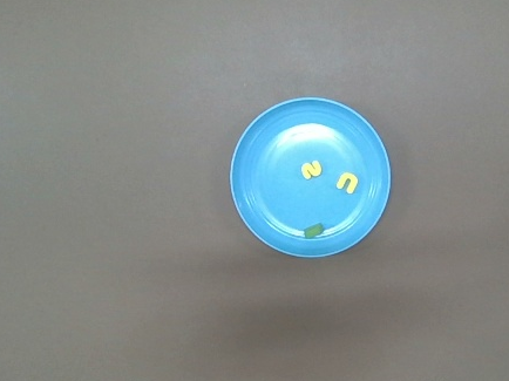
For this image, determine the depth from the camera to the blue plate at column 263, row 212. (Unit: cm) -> Approximately 58.3 cm.
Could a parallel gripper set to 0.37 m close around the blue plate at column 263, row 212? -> Yep
